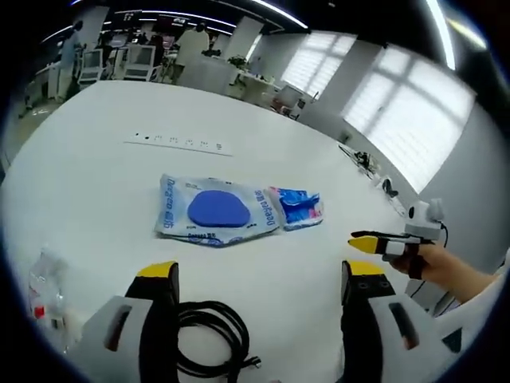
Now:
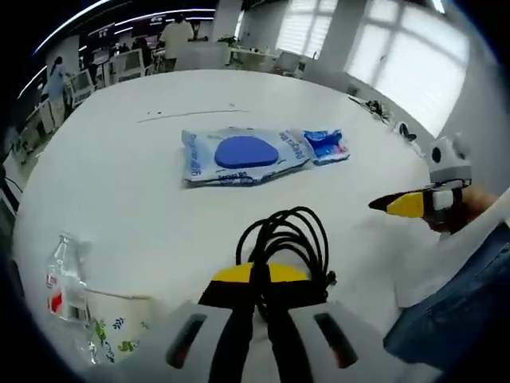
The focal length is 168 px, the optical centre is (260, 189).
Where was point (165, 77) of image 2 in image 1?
[165, 90]
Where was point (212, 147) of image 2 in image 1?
[188, 198]
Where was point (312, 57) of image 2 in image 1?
[314, 96]
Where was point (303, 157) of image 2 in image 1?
[273, 224]
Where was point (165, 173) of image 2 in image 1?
[140, 215]
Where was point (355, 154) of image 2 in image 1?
[328, 218]
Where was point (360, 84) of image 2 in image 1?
[354, 131]
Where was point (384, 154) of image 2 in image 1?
[359, 215]
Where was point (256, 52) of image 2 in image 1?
[261, 79]
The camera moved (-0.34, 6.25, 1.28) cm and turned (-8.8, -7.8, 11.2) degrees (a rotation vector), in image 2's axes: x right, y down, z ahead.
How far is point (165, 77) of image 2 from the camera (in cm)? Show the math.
Same point in image 1: (165, 90)
Lens distortion: too large to triangulate
Estimated depth ≈ 56.5 cm
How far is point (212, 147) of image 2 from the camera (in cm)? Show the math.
Same point in image 1: (188, 198)
Lens distortion: too large to triangulate
Estimated depth ≈ 26.4 cm
